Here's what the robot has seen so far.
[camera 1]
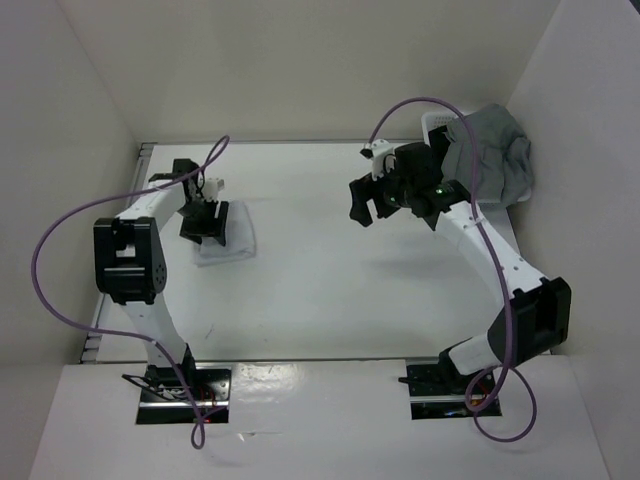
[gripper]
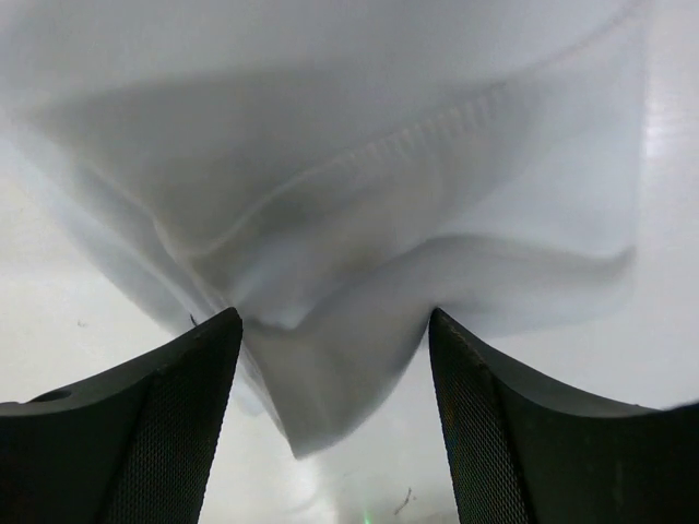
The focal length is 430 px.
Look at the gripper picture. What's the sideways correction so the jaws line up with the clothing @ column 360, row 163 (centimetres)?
right by 0.9
